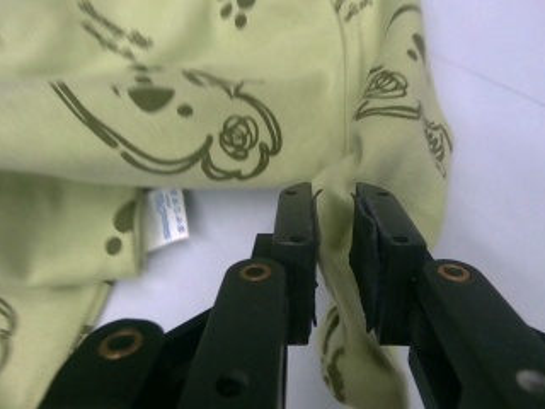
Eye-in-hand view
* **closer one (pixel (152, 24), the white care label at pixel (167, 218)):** white care label at pixel (167, 218)
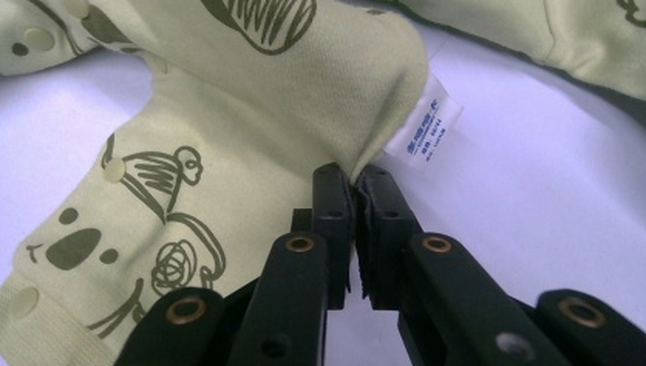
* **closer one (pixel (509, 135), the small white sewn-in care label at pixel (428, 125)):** small white sewn-in care label at pixel (428, 125)
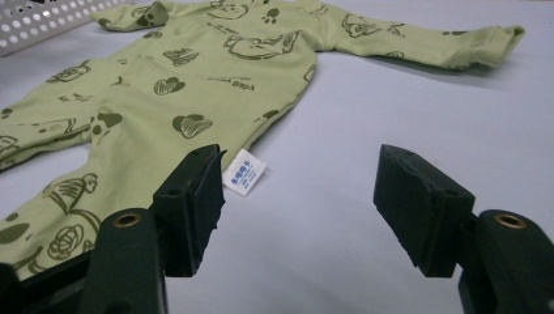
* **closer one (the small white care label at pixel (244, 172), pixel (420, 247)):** pixel (420, 247)
